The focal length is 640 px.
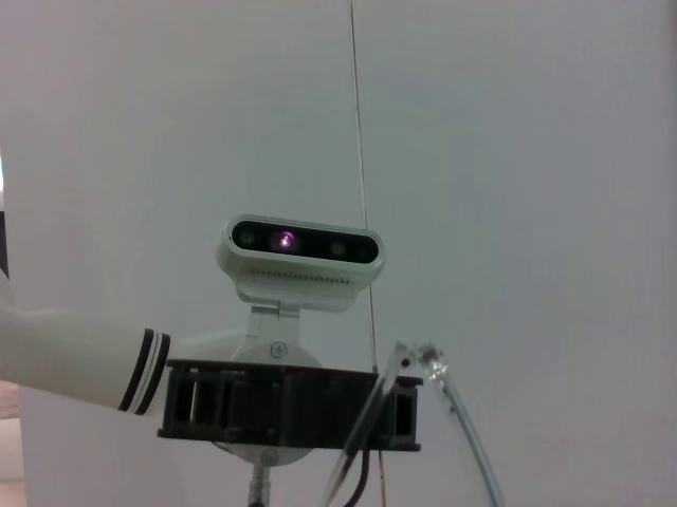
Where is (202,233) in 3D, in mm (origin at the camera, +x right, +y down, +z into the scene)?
(-161, -24, 722)

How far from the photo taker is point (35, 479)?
725mm

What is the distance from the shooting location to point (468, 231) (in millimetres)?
732

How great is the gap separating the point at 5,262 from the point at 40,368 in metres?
0.39

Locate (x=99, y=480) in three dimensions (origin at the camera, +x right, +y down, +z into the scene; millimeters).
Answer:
(-275, 252, 724)

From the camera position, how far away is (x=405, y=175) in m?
0.73

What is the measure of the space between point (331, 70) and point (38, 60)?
1.053 feet

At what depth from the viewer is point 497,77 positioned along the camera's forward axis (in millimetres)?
724

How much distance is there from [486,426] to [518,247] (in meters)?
0.21

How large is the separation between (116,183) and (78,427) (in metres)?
0.28

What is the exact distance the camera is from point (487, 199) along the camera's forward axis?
2.400 feet

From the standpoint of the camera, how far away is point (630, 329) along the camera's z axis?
74.3cm

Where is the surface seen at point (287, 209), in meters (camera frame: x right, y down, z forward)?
(-0.066, -0.051, 0.724)

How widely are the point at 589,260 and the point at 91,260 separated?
56.3 cm

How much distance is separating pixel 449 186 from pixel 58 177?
436 millimetres

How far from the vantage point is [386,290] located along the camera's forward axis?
730mm

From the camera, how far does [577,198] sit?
734mm

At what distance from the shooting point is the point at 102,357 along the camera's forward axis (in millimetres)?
397
